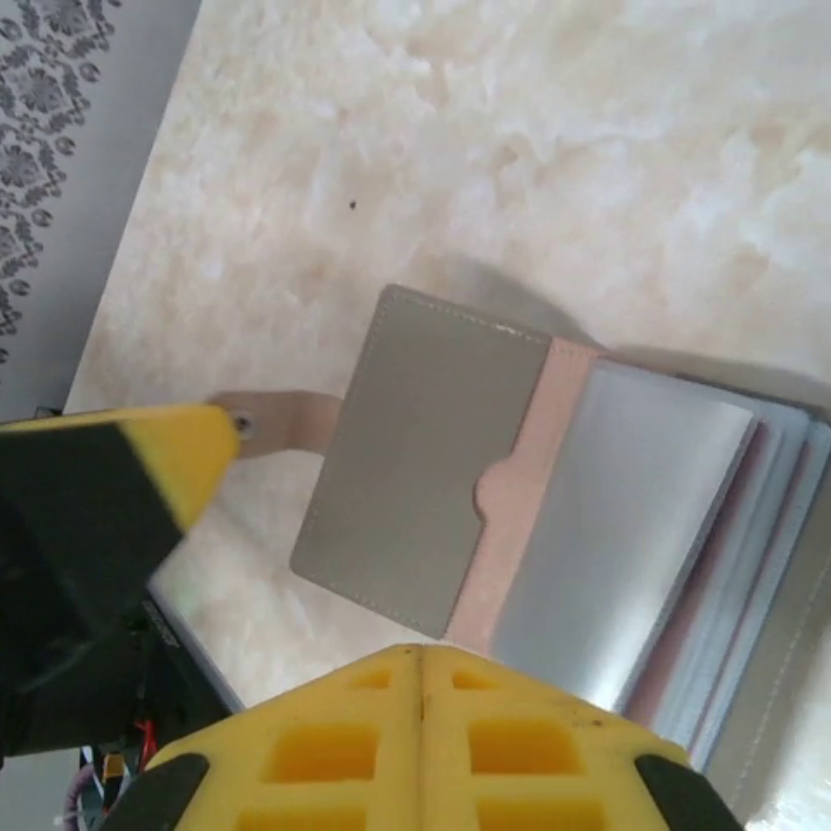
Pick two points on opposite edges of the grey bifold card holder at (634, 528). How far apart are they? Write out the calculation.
True size ≈ 14.9 cm
Edge pixels: (334, 433), (823, 623)
Size in pixels = √((823 - 334)² + (623 - 433)²) = 525 px
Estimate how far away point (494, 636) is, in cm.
20.2
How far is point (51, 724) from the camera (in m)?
0.315
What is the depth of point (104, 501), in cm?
17.4
